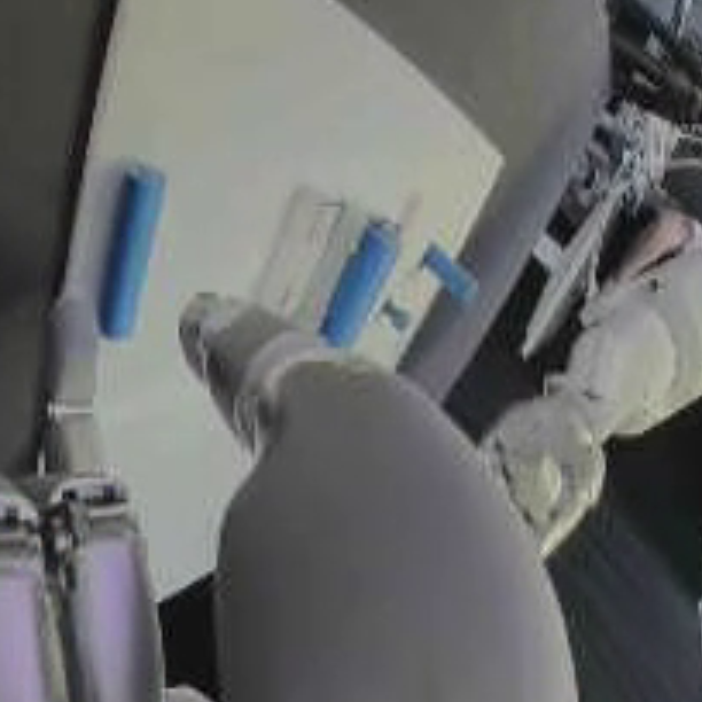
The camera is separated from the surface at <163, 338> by 19 centimetres.
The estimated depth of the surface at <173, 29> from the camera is 12 centimetres.
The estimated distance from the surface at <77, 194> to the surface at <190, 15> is 6 centimetres.
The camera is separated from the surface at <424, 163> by 31 centimetres.
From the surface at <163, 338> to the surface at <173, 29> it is 10 centimetres.
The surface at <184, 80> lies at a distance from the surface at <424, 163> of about 20 centimetres.
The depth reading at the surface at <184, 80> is 14 centimetres.
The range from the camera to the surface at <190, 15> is 13 centimetres.
